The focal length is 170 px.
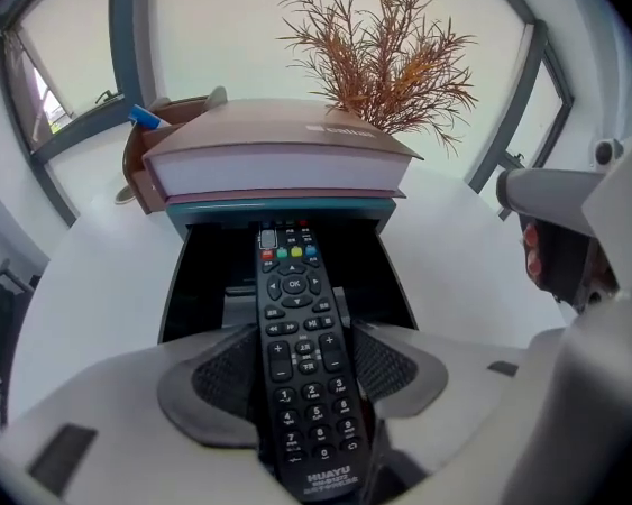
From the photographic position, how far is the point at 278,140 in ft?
0.291

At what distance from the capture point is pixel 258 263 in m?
0.096

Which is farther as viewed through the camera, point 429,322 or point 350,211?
point 429,322

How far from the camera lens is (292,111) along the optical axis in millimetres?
115

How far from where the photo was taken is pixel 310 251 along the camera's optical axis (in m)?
0.103

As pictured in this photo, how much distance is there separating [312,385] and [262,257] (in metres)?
0.073

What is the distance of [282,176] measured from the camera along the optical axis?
0.089m

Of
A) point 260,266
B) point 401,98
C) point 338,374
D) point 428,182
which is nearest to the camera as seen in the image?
point 338,374

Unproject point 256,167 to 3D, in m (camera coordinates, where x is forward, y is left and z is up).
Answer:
(0.080, 0.031, 0.045)

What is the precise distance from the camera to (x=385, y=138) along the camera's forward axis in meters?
0.107

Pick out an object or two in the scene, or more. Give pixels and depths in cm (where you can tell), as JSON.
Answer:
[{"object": "open black drawer", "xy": [201, 283]}, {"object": "black remote control", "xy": [292, 283], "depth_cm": 9.3}, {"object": "brown book", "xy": [277, 158], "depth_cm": 7.9}]

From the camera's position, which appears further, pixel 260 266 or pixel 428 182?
pixel 428 182

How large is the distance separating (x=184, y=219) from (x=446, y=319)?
22.6 cm

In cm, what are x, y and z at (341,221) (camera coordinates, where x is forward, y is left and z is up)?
(11.3, -1.8, 2.1)

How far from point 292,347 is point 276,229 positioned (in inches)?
2.74

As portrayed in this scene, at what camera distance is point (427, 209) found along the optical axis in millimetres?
248

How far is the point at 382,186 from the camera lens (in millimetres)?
111

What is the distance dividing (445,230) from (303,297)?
245 mm
